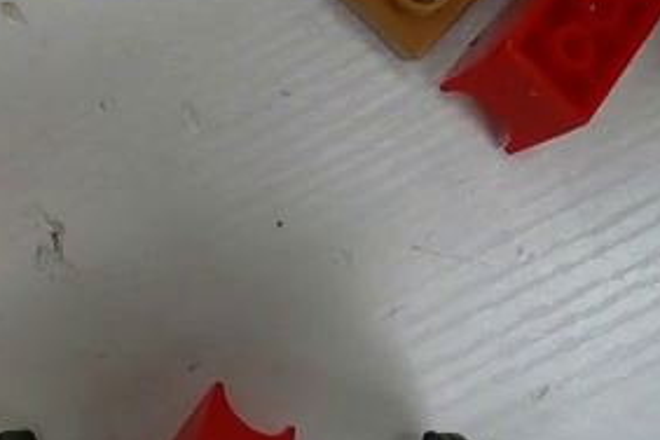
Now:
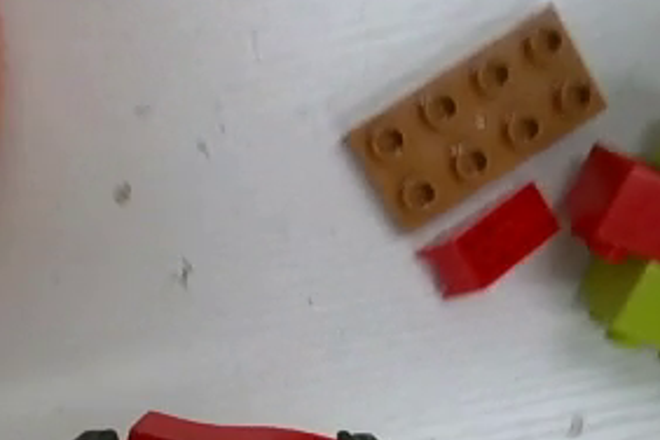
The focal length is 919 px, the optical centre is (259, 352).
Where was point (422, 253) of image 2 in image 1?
[452, 84]
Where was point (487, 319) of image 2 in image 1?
[589, 163]
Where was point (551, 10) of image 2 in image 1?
out of view
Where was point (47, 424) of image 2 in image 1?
out of view
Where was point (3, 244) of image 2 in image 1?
out of view
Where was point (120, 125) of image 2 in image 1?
out of view
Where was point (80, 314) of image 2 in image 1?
out of view
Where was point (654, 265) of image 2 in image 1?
out of view
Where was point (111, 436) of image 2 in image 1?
on the gripper
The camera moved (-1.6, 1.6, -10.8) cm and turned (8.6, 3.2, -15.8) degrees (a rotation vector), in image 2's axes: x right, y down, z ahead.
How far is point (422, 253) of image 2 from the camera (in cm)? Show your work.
Match in image 1: (452, 84)
Lens distortion: small
With the camera's turn undone = (452, 84) rotated by (-8.6, -3.2, 15.8) degrees = (439, 282)
Disparity in y = 282 − 253 = 29 px
Pixels from centre = 282 − 352 = -70 px
Depth = (focal length × move down − pixels from centre × move ahead) ÷ disparity = (919 × 1.6 − (-70) × (-10.8)) ÷ 29 = (1470.4 − 756) ÷ 29 = 714.4 ÷ 29 = 24.6 cm
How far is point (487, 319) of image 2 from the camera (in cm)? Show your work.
Match in image 1: (589, 163)
Lens distortion: small
With the camera's turn undone = (589, 163) rotated by (-8.6, -3.2, 15.8) degrees = (548, 390)
Disparity in y = 390 − 319 = 71 px
Pixels from centre = 390 − 352 = 38 px
Depth = (focal length × move down − pixels from centre × move ahead) ÷ disparity = (919 × 1.6 − 38 × (-10.8)) ÷ 71 = (1470.4 − (-410.4)) ÷ 71 = 1880.8 ÷ 71 = 26.5 cm
